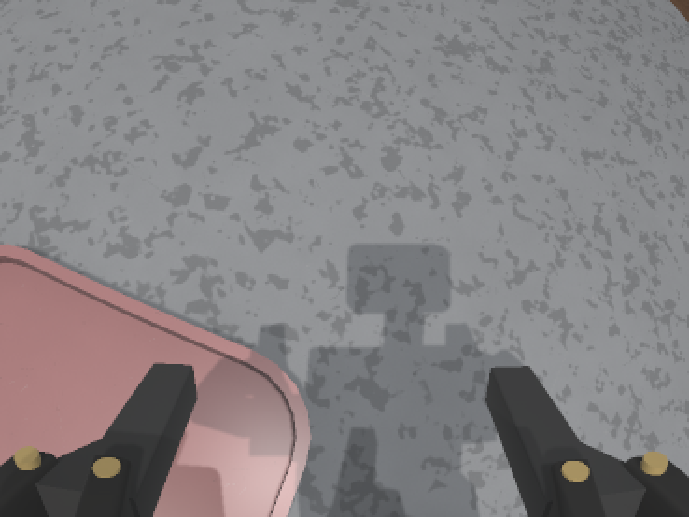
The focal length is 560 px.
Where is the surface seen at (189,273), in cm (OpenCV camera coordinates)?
(-6.7, 0.7, 23.6)

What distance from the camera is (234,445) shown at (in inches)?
8.21

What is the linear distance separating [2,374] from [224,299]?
10.2 cm

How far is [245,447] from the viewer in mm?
209

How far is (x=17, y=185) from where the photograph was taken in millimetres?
236

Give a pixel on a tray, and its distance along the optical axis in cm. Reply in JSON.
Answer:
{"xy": [58, 392], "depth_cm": 20.2}

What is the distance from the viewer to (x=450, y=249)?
0.869ft

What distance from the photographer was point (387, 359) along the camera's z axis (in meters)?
0.24

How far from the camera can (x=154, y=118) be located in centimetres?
26.4

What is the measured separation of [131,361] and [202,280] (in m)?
0.05

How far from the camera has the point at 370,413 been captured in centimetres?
22.7

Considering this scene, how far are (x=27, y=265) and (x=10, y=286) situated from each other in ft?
0.04

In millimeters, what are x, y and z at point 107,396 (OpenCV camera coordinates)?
(-95, 55, 206)

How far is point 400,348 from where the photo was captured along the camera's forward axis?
0.24 meters
